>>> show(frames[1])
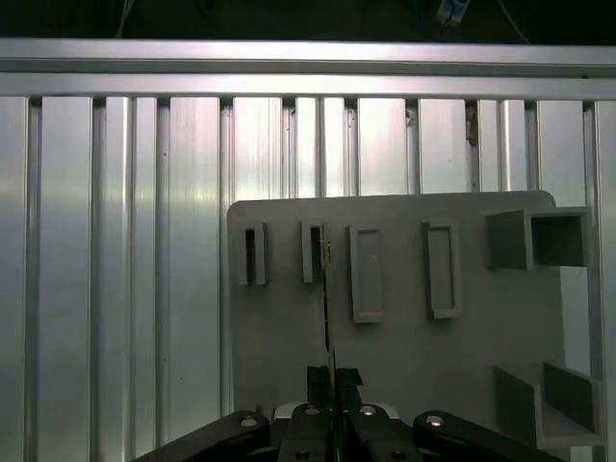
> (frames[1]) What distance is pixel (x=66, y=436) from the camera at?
231 mm
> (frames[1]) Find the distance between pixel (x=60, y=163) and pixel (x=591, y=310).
353 mm
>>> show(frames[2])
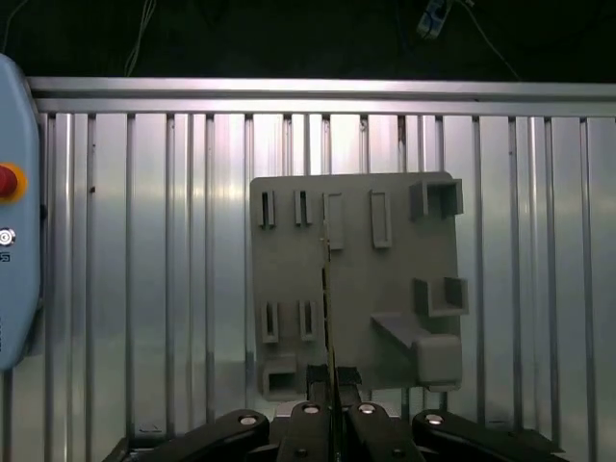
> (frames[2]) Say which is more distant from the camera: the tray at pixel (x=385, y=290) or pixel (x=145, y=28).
pixel (x=145, y=28)
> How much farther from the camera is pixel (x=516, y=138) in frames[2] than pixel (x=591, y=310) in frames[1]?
157 mm
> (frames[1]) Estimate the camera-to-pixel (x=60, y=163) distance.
237 mm
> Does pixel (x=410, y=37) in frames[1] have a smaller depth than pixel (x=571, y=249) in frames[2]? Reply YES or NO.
NO
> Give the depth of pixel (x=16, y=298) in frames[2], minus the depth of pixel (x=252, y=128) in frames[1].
101 mm
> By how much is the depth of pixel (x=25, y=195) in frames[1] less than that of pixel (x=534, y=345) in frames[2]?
160 mm
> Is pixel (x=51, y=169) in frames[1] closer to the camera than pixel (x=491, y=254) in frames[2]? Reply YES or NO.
YES
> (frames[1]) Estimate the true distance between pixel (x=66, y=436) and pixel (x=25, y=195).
151 mm
